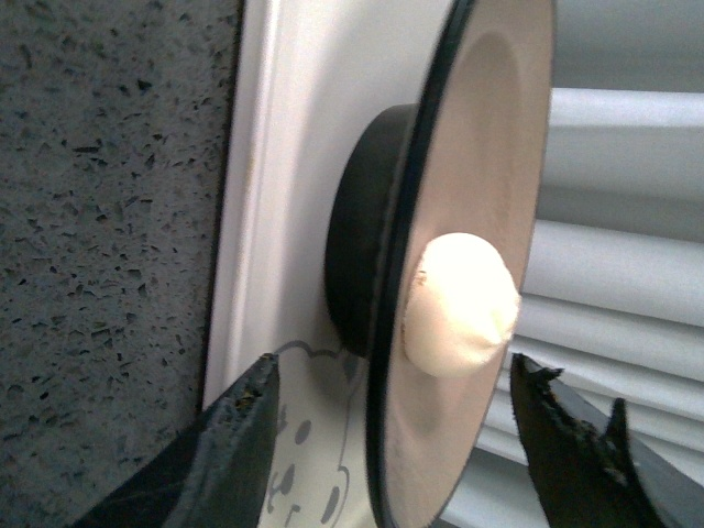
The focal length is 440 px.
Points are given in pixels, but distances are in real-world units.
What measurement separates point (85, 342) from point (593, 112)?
0.362m

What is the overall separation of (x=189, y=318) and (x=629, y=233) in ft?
1.153

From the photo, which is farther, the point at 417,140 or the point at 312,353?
the point at 312,353

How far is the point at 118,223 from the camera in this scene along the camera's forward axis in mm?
88

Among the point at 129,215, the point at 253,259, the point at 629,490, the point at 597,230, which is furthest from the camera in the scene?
the point at 597,230

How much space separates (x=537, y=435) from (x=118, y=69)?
4.36 inches

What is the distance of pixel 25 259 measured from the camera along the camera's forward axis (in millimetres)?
74

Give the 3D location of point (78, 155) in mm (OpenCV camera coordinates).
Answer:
(-50, -21, 79)

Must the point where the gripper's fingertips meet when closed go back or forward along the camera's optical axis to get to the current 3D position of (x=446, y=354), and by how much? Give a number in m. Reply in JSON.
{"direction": "forward", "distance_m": 0.060}

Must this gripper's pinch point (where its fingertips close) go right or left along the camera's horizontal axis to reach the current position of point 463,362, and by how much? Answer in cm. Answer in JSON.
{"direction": "right", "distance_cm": 3.3}

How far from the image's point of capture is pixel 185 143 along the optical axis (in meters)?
0.099

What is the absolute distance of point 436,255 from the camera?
0.163 m

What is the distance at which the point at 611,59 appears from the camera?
354 millimetres

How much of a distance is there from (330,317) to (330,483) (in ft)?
0.280

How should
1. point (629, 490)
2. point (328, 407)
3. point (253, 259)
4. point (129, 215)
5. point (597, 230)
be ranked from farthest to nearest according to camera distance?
point (597, 230)
point (328, 407)
point (253, 259)
point (129, 215)
point (629, 490)

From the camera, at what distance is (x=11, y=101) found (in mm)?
69

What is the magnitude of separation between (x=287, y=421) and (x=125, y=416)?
6.4 cm

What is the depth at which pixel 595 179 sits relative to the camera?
1.161ft

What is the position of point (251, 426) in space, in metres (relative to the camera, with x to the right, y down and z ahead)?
(-0.020, 0.030, 0.084)

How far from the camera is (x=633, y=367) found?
1.070 ft

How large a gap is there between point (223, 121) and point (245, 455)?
0.251ft

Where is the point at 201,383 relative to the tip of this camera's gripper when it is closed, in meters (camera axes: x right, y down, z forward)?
(-0.048, 0.008, 0.015)

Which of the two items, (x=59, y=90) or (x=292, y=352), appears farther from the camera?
(x=292, y=352)

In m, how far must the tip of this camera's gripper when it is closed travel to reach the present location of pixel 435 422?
0.112

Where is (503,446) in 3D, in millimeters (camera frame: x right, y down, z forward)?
(135, 158, 390)

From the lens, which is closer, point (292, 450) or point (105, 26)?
point (105, 26)

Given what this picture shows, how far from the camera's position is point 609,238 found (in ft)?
1.118
